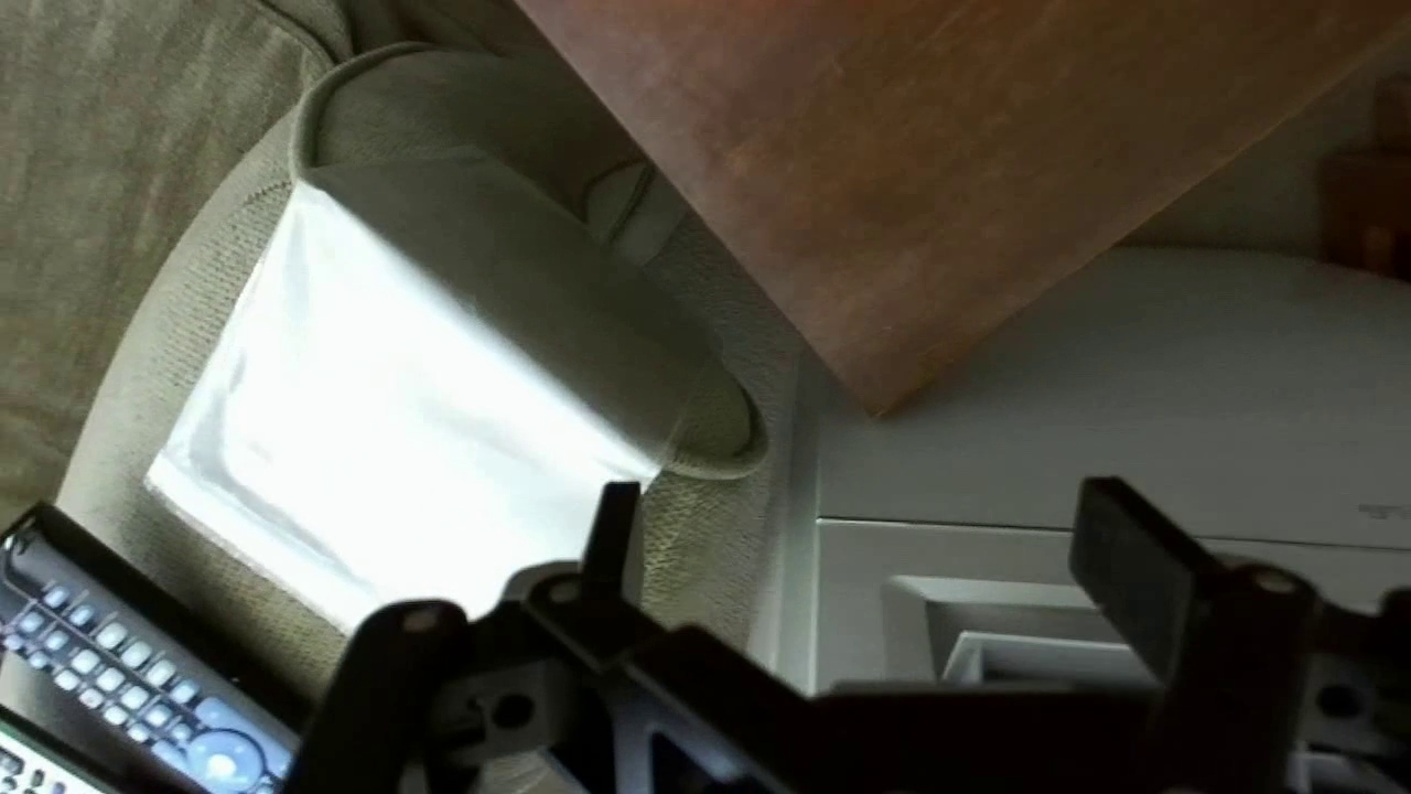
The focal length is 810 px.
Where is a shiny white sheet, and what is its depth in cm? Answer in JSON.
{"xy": [408, 430], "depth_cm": 26.0}
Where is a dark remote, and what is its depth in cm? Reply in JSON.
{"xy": [133, 662], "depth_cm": 26.2}
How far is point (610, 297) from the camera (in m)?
0.331
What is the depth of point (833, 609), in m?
0.275
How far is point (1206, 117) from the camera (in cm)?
31.1
